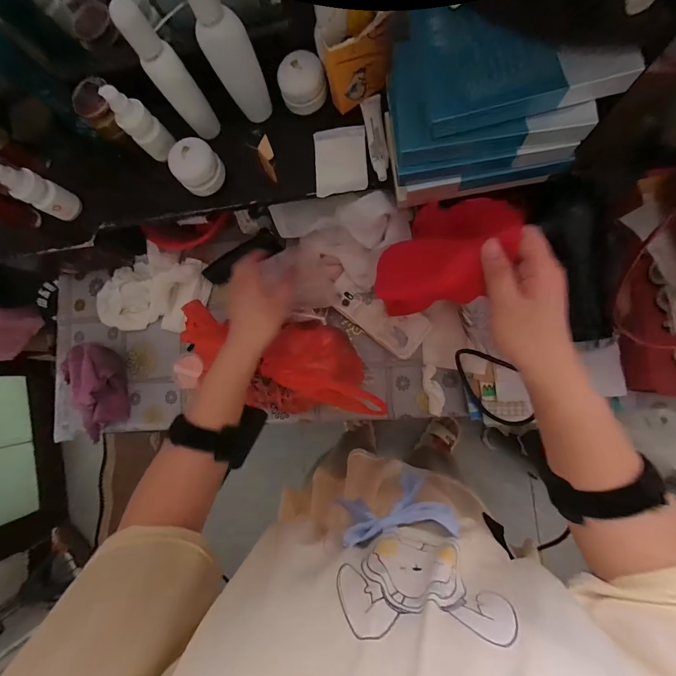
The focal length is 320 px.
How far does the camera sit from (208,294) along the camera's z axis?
582 millimetres

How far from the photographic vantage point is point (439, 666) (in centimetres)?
15.2

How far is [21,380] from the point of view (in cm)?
123.4

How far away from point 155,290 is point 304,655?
0.547 metres

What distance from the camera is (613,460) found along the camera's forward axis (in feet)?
0.744

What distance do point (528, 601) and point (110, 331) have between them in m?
0.684

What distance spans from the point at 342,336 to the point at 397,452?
33.17 inches

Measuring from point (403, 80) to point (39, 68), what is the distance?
0.489 metres

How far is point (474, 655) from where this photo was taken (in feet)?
0.513

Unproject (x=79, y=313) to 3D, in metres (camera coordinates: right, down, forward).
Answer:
(-0.502, -0.047, 0.628)

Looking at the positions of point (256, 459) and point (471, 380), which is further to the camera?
point (256, 459)

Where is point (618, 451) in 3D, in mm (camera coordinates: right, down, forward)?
(198, 80, 228)

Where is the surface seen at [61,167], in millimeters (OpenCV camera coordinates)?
(-432, -267, 506)

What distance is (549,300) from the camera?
231mm

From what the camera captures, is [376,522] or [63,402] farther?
[63,402]

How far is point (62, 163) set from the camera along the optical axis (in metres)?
0.505

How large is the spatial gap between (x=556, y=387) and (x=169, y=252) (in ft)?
2.026

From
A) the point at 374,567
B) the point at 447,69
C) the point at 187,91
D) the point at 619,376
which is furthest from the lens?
the point at 619,376

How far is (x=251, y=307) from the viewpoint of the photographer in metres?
0.351

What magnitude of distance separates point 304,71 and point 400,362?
420 millimetres

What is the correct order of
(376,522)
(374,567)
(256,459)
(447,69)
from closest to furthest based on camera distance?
(374,567), (376,522), (447,69), (256,459)

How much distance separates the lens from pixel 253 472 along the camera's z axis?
1233 millimetres

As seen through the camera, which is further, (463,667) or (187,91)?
(187,91)
